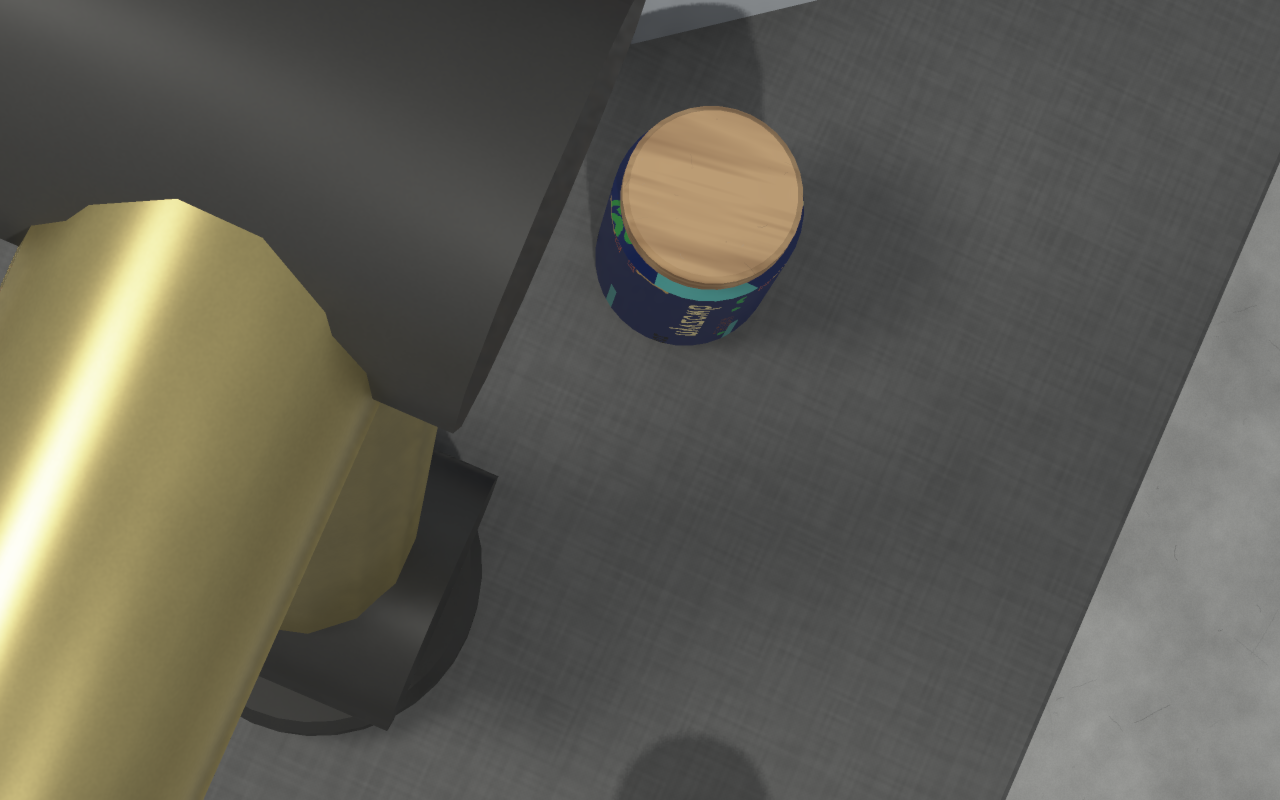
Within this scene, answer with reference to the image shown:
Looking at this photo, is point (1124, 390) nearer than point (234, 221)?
No

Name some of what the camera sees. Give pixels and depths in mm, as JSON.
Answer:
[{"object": "jar", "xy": [698, 225], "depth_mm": 928}]

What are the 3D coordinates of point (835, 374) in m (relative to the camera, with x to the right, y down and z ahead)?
(0.073, -0.009, 1.043)

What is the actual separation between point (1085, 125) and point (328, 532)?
45.2 cm

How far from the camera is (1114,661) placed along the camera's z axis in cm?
189.3

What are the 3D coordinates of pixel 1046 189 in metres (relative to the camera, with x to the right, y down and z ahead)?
(0.154, -0.080, 1.060)

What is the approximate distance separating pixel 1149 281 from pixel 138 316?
660 mm

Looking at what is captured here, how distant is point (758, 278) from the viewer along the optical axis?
0.945 m

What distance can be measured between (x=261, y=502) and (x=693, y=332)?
0.547 metres

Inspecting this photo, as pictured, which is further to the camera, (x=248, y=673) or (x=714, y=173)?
(x=714, y=173)

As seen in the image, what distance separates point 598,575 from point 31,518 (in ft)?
1.898

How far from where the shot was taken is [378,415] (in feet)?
1.972

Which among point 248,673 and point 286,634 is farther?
point 286,634

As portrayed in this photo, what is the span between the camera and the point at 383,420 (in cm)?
61.0

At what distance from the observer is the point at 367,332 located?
0.466 m

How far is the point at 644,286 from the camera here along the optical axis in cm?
95.7

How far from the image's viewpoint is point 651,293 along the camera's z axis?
96.0 centimetres

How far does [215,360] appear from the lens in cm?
45.8
